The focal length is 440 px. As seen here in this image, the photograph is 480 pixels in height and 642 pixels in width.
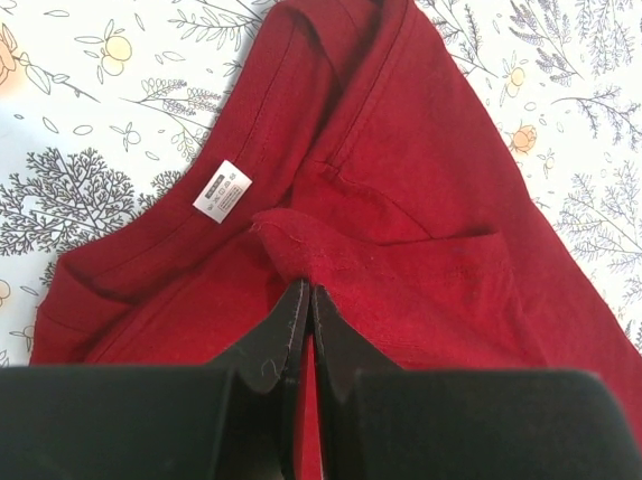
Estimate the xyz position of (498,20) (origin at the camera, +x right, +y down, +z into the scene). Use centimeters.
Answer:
(10.1, -12.5, 25.0)

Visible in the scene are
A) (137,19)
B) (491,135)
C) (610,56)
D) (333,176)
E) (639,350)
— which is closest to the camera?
(137,19)

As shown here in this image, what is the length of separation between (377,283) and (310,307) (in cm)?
11.8

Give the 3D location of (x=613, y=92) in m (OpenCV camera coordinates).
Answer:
(0.199, -0.100, 0.299)

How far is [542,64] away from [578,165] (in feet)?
0.25

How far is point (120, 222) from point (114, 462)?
18.6 centimetres

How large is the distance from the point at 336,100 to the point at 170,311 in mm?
127

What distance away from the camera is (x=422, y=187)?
9.54 inches

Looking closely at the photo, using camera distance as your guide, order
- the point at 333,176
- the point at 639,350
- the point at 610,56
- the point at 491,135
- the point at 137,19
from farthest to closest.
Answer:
the point at 639,350 > the point at 610,56 > the point at 491,135 > the point at 333,176 > the point at 137,19

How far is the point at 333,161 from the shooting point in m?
0.22

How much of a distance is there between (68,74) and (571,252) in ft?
1.08

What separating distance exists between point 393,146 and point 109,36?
0.456ft

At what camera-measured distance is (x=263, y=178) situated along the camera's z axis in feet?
0.69

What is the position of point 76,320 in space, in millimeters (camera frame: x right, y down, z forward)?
(-107, 35, 189)

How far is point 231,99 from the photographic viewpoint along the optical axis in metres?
0.20

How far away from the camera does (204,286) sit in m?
0.20

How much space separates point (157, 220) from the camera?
0.649 ft

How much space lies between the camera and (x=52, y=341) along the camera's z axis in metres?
0.19

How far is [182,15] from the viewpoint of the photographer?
0.19 m

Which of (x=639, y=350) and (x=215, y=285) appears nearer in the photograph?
(x=215, y=285)

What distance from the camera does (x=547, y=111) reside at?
280 millimetres

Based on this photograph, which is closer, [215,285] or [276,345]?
[276,345]

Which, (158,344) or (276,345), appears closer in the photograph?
(276,345)
